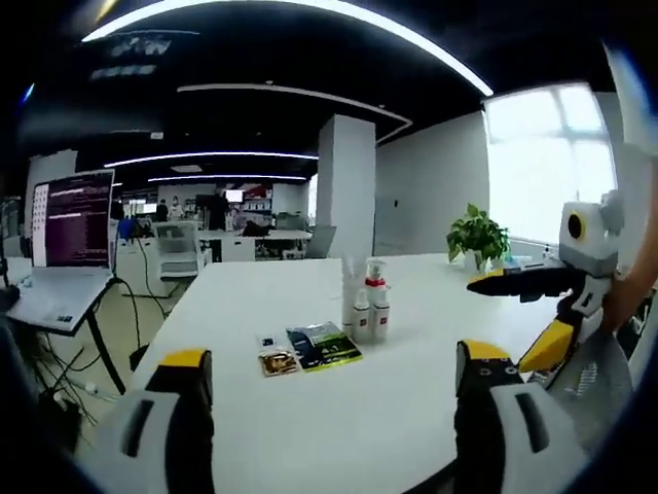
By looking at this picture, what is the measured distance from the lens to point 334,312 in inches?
22.48

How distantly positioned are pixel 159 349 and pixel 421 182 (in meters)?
3.539

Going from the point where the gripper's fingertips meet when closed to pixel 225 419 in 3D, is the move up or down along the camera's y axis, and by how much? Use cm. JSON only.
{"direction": "down", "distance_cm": 17.8}

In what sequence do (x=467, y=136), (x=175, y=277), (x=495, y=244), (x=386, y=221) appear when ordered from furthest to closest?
(x=386, y=221), (x=467, y=136), (x=175, y=277), (x=495, y=244)

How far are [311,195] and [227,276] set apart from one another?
171.06 inches

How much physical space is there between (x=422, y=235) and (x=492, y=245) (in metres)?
2.334

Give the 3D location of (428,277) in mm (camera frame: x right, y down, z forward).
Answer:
(441, 139, 928)

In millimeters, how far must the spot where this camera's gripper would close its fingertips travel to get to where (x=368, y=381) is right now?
254

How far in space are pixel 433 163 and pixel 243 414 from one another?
11.334 ft

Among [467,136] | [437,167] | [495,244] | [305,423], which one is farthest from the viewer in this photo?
[437,167]

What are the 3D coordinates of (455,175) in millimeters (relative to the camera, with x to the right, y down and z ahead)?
(1691, -983, 2515)

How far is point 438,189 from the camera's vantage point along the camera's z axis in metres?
2.812

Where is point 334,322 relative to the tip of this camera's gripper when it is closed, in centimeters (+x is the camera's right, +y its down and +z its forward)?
(0.7, 13.5, 38.8)

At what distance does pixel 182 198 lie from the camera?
4.580 m

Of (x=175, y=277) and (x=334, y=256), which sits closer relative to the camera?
(x=175, y=277)

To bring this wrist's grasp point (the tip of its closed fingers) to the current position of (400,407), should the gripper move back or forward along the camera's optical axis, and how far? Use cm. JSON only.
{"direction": "forward", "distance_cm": 11.5}

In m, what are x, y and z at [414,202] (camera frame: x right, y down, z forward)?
(1.316, -0.719, 3.252)

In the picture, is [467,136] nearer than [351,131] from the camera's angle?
Yes

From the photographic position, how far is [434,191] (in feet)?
9.459

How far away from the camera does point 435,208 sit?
9.453 ft

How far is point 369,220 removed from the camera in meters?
3.193

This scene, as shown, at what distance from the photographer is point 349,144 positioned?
290.1 cm

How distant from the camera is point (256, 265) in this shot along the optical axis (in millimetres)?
1057

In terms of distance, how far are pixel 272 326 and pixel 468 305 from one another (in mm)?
598

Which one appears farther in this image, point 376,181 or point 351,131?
point 376,181

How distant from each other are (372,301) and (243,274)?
65.8 cm

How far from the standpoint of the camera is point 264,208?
5218mm
